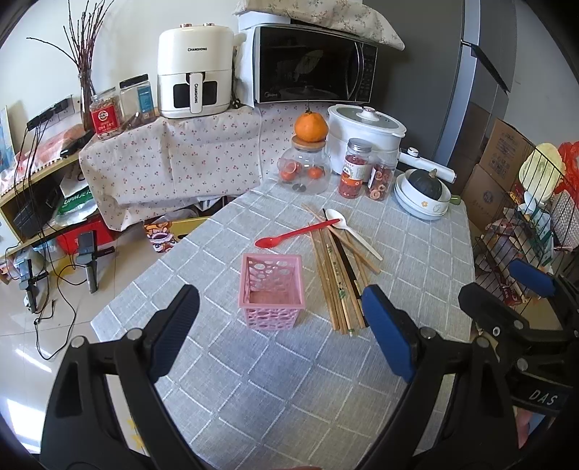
depth from camera for the white spoon @ 351,231 -> 44.7cm
Which is nearer to the camera, would you say: the grey checked tablecloth @ 290,380 or point 319,46? -> the grey checked tablecloth @ 290,380
Relative to the camera, is point 309,302 nearer than the red spoon @ 269,242? (yes/no) -> yes
distance from camera to the pink perforated basket @ 272,291? -> 34.4cm
Depth of point 365,406 from the viewer? -> 22.0cm
What's the distance to point 184,309 from the camera position? -> 9.3cm
Between point 197,153 and point 184,384, which is nearer the lens? -> point 184,384
How far does the camera sit from point 429,193? -> 45.4cm
